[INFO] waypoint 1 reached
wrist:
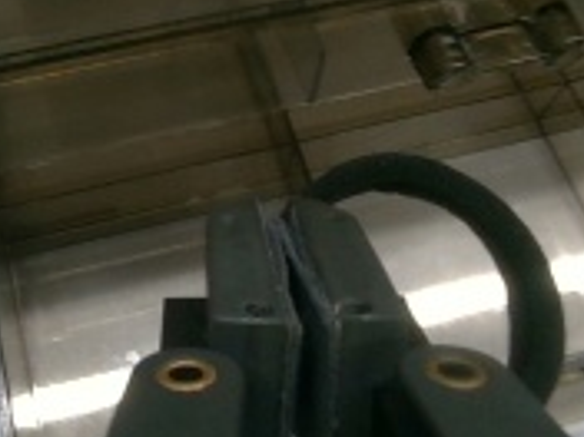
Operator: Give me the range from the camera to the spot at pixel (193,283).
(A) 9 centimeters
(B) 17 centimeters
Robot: (B) 17 centimeters
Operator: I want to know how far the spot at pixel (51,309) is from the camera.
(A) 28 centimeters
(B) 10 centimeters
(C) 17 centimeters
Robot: (C) 17 centimeters
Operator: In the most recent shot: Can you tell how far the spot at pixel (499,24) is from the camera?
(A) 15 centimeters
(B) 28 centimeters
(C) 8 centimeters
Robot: (A) 15 centimeters
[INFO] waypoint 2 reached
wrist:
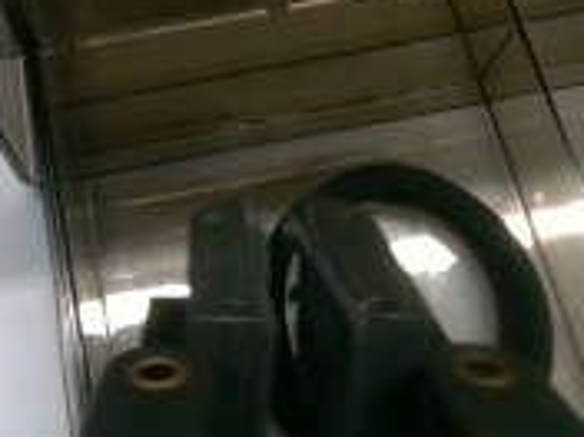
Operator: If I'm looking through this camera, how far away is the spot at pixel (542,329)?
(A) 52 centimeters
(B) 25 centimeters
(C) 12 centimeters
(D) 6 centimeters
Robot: (C) 12 centimeters
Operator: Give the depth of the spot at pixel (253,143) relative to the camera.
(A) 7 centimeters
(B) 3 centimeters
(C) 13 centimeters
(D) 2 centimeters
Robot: (C) 13 centimeters
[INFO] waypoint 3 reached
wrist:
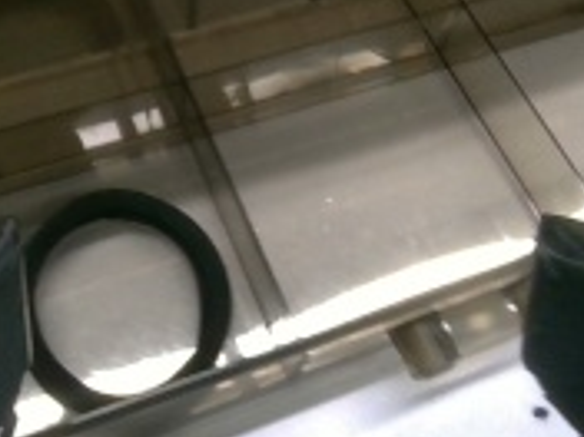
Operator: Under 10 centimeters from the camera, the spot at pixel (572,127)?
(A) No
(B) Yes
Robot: (A) No
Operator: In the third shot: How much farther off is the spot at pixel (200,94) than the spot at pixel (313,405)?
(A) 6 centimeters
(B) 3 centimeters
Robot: (B) 3 centimeters
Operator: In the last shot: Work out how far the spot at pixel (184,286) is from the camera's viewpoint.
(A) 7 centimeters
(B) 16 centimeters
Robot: (B) 16 centimeters
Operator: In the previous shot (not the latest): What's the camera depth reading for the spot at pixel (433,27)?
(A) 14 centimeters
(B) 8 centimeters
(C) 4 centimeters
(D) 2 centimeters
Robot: (A) 14 centimeters
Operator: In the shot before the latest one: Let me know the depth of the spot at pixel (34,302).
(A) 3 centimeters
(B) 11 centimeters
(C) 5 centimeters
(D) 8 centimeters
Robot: (B) 11 centimeters
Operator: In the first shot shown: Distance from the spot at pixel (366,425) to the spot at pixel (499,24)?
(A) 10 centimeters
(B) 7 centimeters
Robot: (A) 10 centimeters
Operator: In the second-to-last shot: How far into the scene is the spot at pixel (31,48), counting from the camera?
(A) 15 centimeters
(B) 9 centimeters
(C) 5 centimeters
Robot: (B) 9 centimeters
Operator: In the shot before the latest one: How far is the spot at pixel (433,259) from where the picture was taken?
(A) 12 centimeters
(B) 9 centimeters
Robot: (A) 12 centimeters
